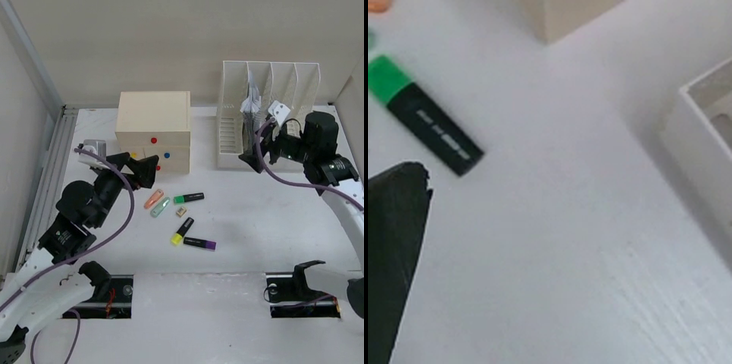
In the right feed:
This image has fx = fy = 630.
Prompt: What's the physical length of the green highlighter @ (422, 115)?
Response: approx. 0.106 metres

Prompt: would the green highlighter @ (422, 115) be more than 0.01 metres across
Response: yes

